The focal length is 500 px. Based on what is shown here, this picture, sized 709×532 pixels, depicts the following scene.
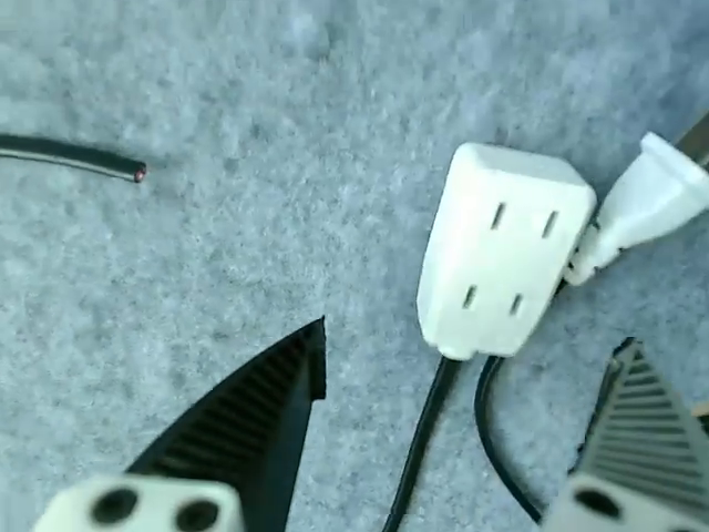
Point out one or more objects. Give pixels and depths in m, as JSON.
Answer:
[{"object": "white outlet block", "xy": [503, 255], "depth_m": 0.112}, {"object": "white two-prong plug", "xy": [653, 204], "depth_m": 0.115}]

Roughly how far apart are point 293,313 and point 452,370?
52 mm

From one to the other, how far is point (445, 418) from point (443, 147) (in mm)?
89

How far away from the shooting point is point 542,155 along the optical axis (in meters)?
0.118

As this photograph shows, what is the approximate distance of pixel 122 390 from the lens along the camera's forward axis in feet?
0.514

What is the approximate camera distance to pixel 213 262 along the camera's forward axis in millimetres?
136

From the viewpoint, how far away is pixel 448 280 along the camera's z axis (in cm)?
11.6

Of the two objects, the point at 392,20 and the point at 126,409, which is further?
the point at 126,409

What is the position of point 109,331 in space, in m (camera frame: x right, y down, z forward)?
(-0.071, 0.019, 0.146)

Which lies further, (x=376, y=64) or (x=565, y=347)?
(x=565, y=347)

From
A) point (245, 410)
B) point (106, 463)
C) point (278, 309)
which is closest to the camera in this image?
point (245, 410)

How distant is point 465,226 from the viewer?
4.30 inches

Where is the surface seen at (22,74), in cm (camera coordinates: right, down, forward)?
(-7.5, -4.4, 11.3)

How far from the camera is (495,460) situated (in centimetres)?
17.0

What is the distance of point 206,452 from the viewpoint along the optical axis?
0.085 metres

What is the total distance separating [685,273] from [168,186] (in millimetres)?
142

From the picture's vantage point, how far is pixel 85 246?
0.134 meters

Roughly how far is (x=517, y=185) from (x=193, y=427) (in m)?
0.079
